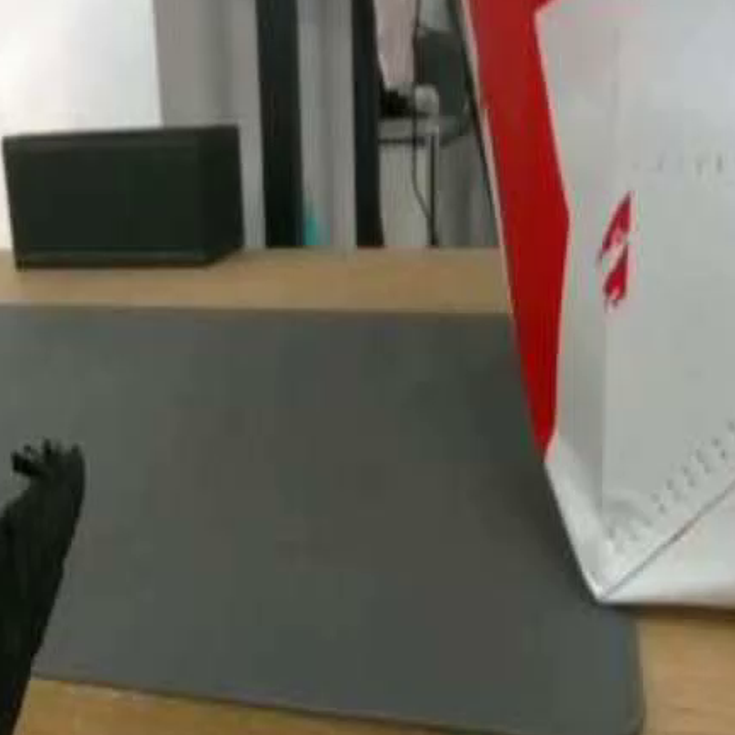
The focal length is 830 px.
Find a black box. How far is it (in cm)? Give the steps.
Pixel: (99, 198)
Edges: (8, 204), (241, 193)
Apparent size = √((241 - 8)² + (204 - 193)²) = 233 px
Actual size ≈ 22.5 cm
Distance from the camera = focal length × actual size / apparent size = 830 × 22.5 / 233 = 80.2 cm
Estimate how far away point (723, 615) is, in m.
0.25
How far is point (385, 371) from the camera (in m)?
0.48
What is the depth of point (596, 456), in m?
0.24
